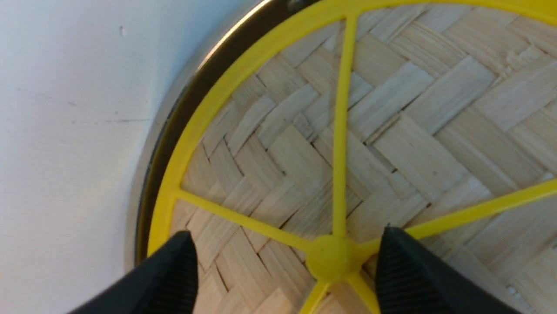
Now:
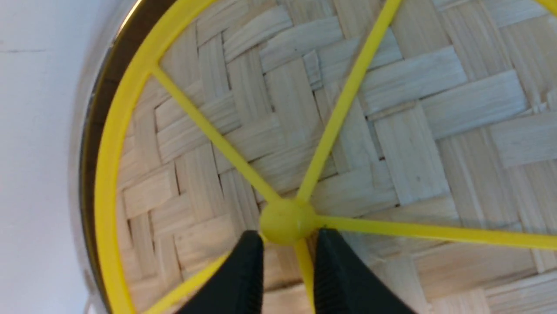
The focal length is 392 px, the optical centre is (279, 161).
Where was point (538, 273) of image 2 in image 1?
out of view
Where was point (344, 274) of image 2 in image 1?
on the gripper
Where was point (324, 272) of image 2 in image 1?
on the gripper
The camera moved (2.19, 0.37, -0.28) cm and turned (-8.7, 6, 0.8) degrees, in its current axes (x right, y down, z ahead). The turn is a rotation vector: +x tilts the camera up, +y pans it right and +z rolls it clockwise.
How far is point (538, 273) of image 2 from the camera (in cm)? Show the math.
In image 1: out of view, so can't triangulate
Estimated depth: about 10.9 cm
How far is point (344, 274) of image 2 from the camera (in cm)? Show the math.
In image 1: it moves with the camera, so can't triangulate
Estimated depth: about 8.8 cm
